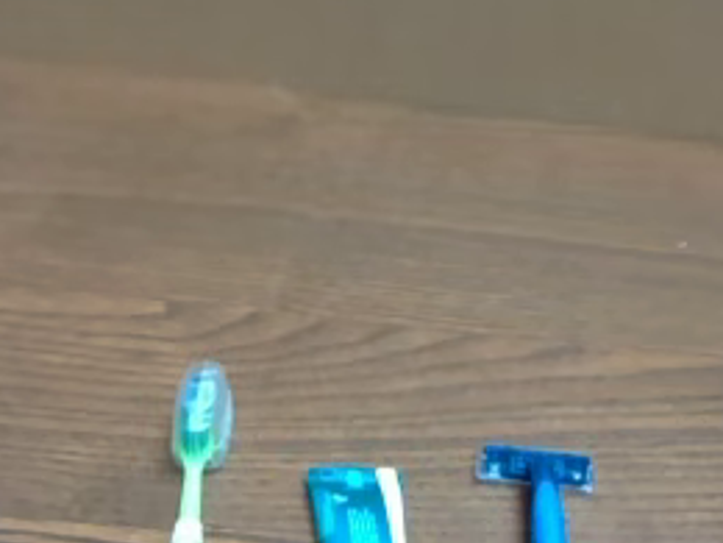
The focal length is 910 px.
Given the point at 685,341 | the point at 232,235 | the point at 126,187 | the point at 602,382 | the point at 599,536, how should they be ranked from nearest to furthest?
the point at 599,536 → the point at 602,382 → the point at 685,341 → the point at 232,235 → the point at 126,187

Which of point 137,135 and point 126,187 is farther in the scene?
point 137,135

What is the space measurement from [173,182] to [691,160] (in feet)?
1.09

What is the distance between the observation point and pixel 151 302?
40.4 cm

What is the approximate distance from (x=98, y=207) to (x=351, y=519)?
0.781 ft

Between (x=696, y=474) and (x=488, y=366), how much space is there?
3.74 inches

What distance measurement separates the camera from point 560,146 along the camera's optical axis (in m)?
0.58

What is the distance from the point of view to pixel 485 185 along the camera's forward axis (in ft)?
1.72

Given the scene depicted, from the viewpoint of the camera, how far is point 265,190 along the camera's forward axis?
1.619 feet

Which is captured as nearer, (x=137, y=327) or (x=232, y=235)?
(x=137, y=327)

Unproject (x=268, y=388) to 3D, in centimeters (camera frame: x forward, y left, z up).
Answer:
(36.3, 3.6, -4.5)

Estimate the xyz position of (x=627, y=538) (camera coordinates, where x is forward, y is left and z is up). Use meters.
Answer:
(0.313, -0.093, -0.093)

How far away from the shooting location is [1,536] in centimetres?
29.7

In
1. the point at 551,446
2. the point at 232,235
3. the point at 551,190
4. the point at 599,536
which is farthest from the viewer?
the point at 551,190

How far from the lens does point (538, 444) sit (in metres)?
0.35

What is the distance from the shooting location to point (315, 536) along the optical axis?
1.003 feet

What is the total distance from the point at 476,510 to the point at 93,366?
159 millimetres

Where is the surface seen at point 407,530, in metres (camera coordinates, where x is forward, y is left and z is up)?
(0.311, -0.016, -0.087)

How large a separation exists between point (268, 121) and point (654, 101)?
0.852ft

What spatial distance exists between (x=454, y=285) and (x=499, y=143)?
17.0 centimetres

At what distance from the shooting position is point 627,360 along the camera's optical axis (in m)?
0.40

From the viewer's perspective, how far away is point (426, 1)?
56.8 cm
